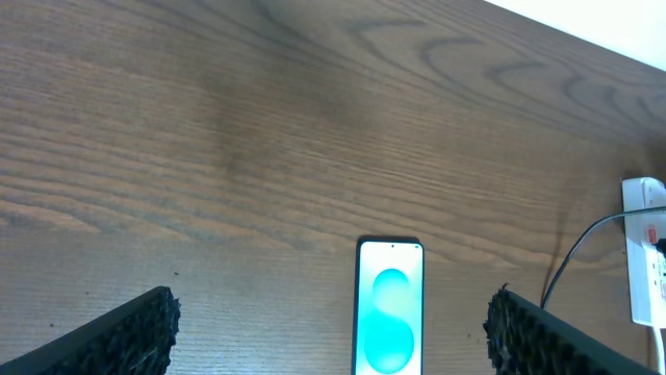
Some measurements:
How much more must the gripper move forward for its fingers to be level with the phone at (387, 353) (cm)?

About 15.8 cm

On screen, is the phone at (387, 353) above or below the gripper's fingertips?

Below

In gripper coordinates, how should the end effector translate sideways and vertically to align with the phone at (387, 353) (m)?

0.052 m to the right, 0.224 m down

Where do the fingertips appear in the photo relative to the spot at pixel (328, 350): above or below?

Above

